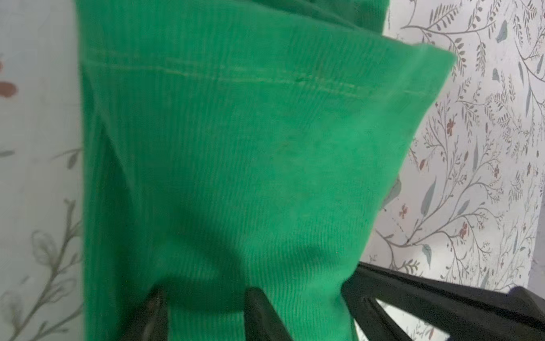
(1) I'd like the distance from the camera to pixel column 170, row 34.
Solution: 66 mm.
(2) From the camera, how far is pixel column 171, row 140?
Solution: 77 mm.
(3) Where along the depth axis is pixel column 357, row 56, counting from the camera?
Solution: 98 mm.
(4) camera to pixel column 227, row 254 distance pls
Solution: 98 mm.
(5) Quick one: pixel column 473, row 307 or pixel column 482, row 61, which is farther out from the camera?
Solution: Pixel column 482, row 61.
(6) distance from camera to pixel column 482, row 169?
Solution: 322 mm.
